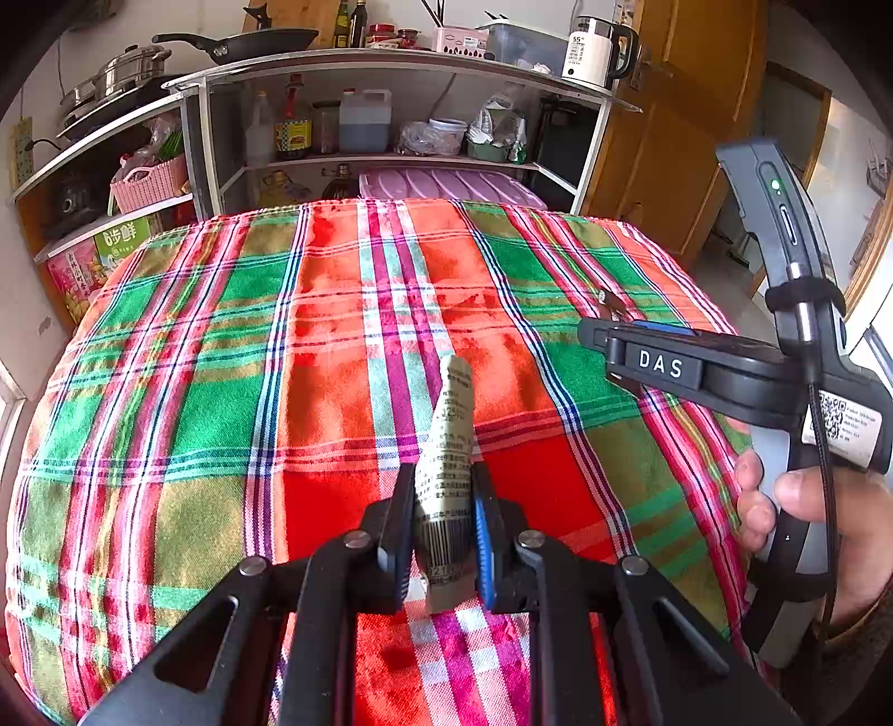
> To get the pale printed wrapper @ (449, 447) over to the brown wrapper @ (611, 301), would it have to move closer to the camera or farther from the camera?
Farther
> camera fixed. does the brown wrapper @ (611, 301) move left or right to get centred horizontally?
Left
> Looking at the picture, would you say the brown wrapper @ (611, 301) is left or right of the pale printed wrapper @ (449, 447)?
Right
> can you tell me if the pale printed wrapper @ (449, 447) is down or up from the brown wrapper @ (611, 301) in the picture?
Down
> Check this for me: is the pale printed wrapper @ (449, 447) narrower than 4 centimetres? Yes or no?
Yes
